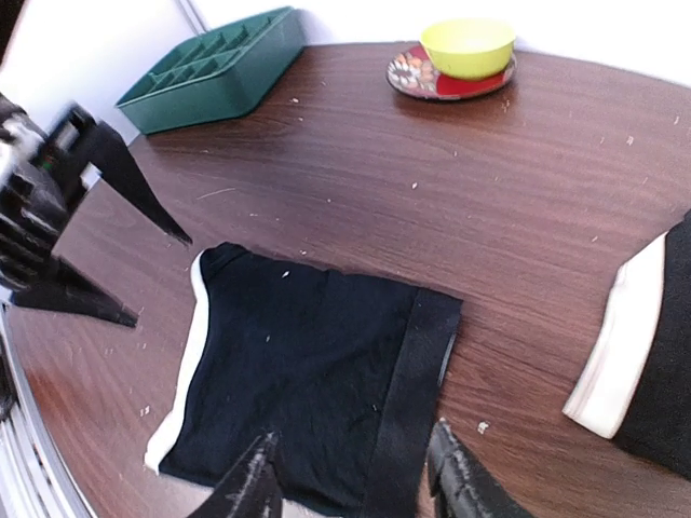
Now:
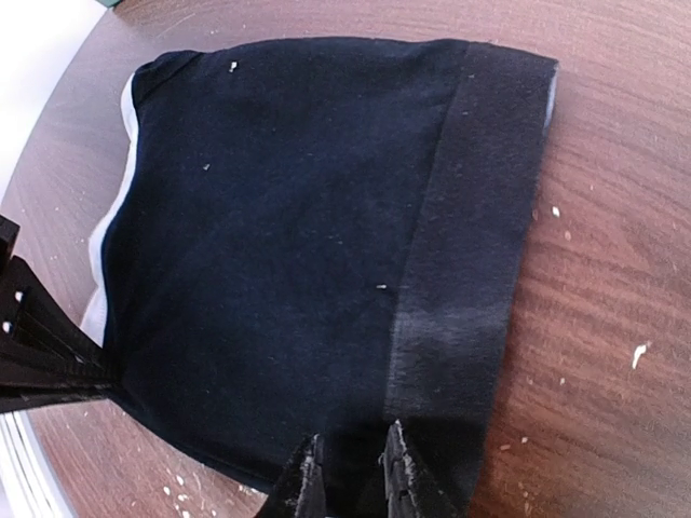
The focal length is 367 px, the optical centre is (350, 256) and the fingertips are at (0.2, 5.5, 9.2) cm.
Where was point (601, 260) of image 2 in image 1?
[465, 385]
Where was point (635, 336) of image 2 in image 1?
[480, 418]
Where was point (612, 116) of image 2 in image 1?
[482, 312]
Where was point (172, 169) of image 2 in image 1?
[239, 334]
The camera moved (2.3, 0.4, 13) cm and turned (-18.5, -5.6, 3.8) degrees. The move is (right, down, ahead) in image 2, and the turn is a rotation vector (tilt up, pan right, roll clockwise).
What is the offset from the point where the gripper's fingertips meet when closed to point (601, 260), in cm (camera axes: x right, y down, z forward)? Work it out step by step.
In image 1: (465, 385)
Lens distortion: too large to triangulate
Depth by eye ≈ 8.9 cm
Right of the camera ≈ 7.3 cm
Down from the camera ≈ 0.1 cm
Offset = (right, down, depth) - fingertips = (7.3, 0.1, 8.9) - (0.2, 5.5, 9.2) = (7.1, -5.4, -0.3) cm
Would closing now pinch that exact spot? no
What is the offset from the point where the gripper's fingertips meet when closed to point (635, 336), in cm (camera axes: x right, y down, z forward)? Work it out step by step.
In image 1: (480, 418)
Lens distortion: too large to triangulate
Depth by eye ≈ 8.0 cm
Right of the camera ≈ 8.0 cm
Down from the camera ≈ 2.2 cm
Offset = (right, down, depth) - fingertips = (8.0, 2.2, 8.0) - (0.2, 5.5, 9.2) = (7.8, -3.3, -1.2) cm
Would closing now pinch that exact spot? no
